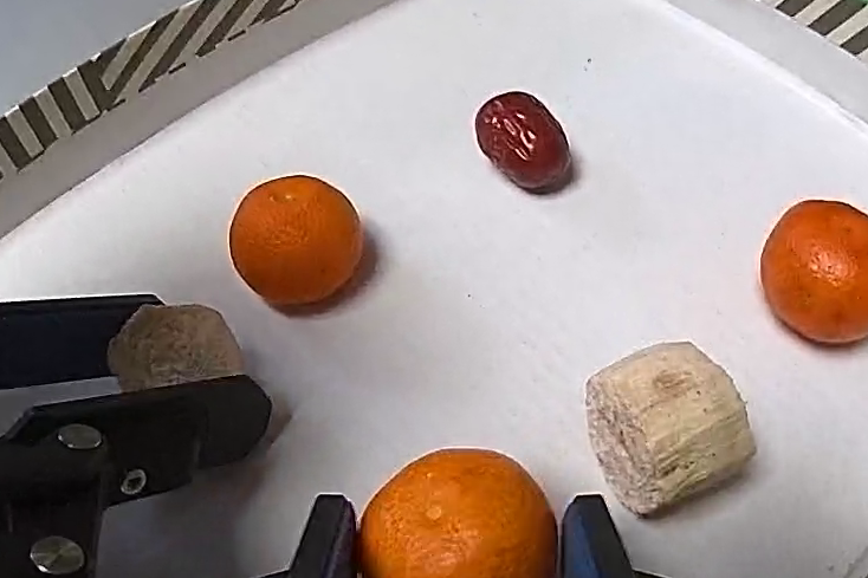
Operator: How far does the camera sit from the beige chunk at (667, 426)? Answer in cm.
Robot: 12.0
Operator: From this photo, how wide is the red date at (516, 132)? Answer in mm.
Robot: 20
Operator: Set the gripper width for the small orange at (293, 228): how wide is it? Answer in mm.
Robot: 30
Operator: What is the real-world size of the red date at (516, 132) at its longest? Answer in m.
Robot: 0.029
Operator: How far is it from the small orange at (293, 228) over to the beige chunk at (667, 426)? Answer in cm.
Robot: 9.1
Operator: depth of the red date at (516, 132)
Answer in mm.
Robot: 179
